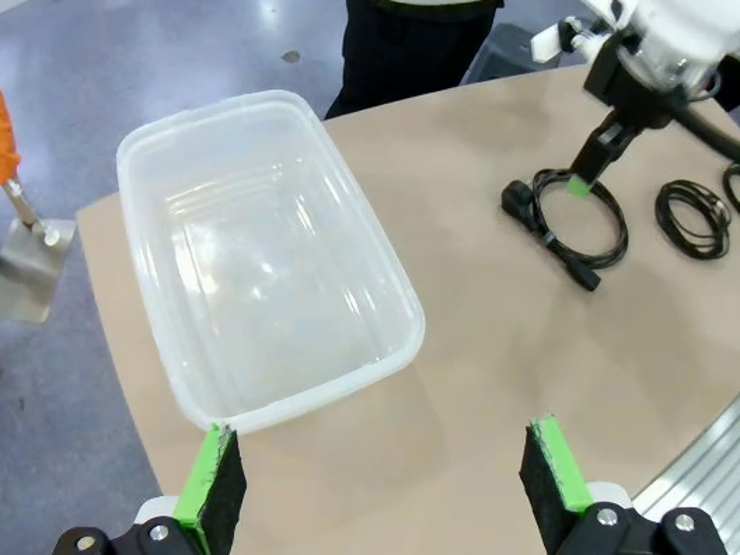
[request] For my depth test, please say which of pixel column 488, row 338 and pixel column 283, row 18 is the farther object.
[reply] pixel column 283, row 18
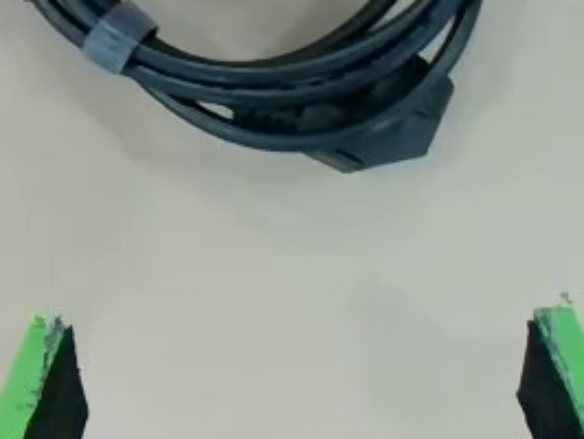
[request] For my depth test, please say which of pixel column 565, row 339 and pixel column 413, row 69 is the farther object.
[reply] pixel column 413, row 69
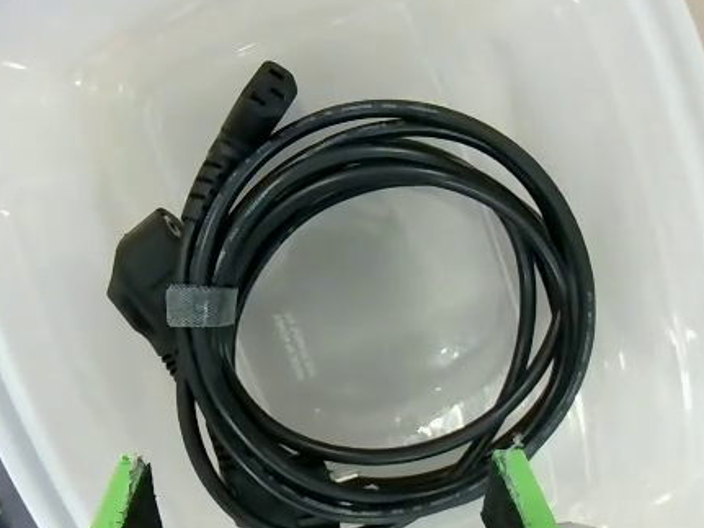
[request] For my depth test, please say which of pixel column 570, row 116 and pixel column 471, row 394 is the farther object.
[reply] pixel column 471, row 394
